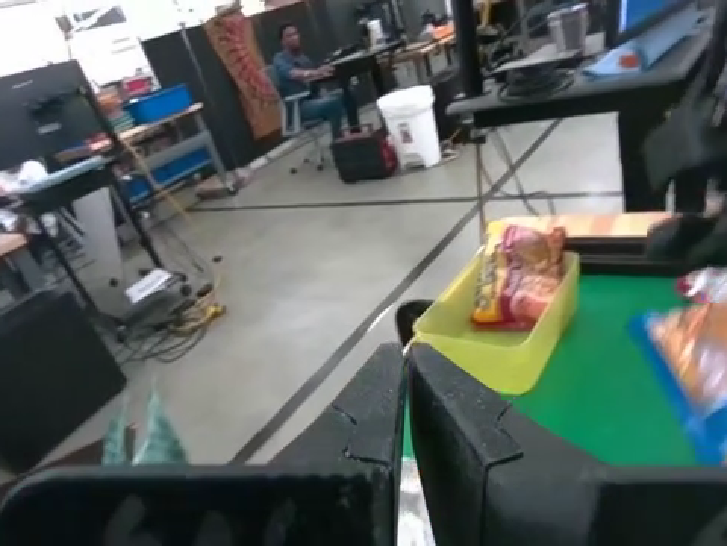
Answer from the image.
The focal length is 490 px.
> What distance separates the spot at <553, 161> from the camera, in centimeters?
333.5 centimeters.
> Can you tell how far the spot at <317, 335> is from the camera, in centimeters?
236.3 centimeters.
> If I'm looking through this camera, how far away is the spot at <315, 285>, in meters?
2.826 meters.
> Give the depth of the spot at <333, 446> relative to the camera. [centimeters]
6.2 centimeters.
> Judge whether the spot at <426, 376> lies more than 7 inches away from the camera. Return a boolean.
False
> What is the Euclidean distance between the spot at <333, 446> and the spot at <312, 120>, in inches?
191.7 inches.
